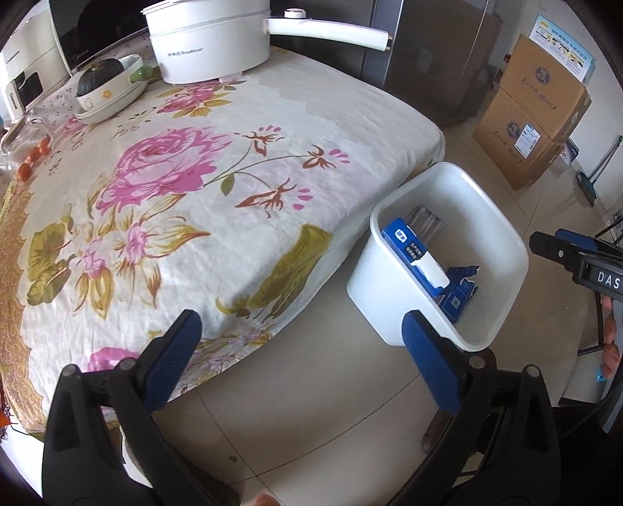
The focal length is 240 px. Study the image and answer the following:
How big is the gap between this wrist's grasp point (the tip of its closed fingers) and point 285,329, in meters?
0.344

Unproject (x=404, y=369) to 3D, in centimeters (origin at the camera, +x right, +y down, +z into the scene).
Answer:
(21.7, 26.1, 41.7)

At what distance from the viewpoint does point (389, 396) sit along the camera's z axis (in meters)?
0.394

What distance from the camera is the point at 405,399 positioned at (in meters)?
0.389

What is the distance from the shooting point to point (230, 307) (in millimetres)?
174

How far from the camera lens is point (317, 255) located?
0.778 feet

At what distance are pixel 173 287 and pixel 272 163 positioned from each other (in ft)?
0.479

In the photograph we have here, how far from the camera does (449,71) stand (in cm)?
45.9

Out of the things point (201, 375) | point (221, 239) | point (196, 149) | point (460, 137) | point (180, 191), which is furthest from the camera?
point (460, 137)

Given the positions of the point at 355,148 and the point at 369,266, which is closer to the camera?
the point at 355,148

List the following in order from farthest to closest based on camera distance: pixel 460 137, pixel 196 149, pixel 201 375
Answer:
pixel 460 137 → pixel 201 375 → pixel 196 149

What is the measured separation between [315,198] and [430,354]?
157mm

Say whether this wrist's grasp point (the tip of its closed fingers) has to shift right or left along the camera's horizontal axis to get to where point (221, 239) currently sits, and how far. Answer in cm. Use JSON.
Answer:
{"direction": "left", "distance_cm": 6.4}

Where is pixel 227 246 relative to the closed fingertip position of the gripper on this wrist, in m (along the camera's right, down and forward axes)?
(-0.057, -0.033, 0.053)

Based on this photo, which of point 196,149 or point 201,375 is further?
point 201,375

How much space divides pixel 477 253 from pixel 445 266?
3.24 inches

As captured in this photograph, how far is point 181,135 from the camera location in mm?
251

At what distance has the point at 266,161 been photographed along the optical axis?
8.91 inches

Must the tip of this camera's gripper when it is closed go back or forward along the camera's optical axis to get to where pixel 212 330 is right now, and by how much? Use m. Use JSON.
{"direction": "forward", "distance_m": 0.044}

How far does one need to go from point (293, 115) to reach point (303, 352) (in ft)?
1.321

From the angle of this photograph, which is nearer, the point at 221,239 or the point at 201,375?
the point at 221,239

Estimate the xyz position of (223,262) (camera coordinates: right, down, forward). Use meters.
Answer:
(-0.060, 0.013, 0.177)

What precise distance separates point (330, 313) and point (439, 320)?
272 millimetres

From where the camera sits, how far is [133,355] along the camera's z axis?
14.3 centimetres

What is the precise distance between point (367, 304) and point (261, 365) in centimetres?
23.2

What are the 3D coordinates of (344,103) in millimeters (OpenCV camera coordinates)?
(60, -197, 287)

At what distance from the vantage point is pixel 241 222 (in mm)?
193
